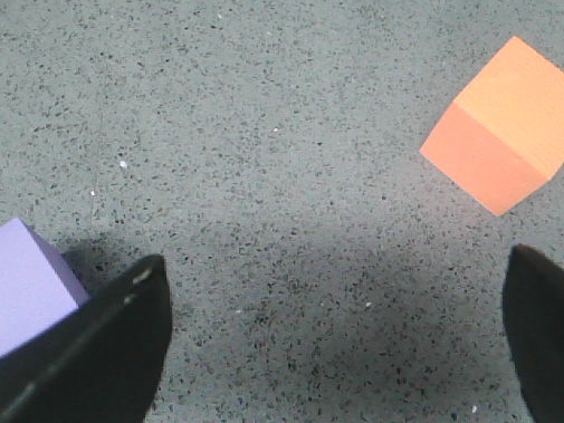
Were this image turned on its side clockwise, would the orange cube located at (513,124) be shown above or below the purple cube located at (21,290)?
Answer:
below
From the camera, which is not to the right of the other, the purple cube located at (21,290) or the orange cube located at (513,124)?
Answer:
the purple cube
